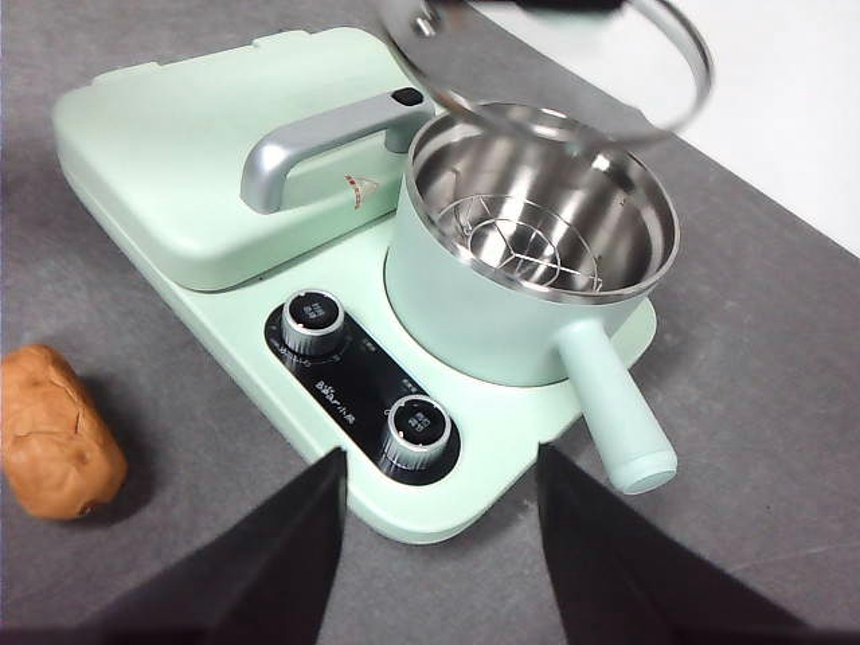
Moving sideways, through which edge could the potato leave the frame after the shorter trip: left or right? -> left
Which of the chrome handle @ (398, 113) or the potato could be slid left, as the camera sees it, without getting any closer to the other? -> the potato
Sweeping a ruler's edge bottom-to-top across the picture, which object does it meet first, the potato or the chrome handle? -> the potato
